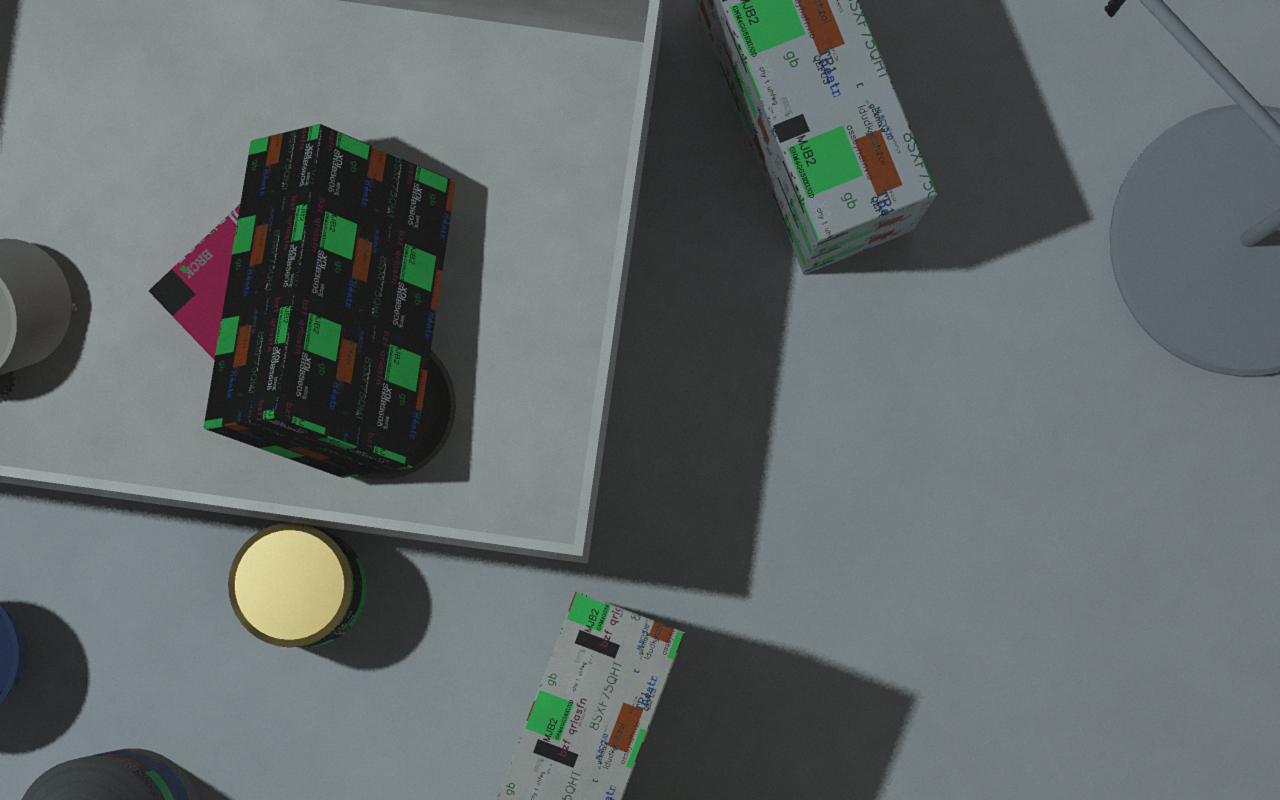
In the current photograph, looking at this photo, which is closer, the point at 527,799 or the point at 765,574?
the point at 527,799

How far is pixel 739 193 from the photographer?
91.92 inches

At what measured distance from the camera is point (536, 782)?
2.029m

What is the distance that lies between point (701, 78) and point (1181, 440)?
0.338 metres

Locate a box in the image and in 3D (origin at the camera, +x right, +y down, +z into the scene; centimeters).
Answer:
(330,303), at (-16.5, -5.1, 221.0)

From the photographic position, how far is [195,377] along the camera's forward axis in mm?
2326

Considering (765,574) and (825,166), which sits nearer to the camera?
(825,166)

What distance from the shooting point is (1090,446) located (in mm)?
2327

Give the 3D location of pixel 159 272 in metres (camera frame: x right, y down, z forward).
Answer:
(-0.270, -0.072, 2.329)

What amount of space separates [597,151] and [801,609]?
0.924ft

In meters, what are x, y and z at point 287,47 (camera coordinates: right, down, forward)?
(-0.199, -0.199, 2.337)

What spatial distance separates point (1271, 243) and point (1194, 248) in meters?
0.043

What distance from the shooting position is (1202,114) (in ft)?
7.627

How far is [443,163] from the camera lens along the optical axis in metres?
2.333

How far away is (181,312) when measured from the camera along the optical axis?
230.0cm

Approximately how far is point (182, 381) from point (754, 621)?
1.140 feet

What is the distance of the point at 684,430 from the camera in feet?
7.635
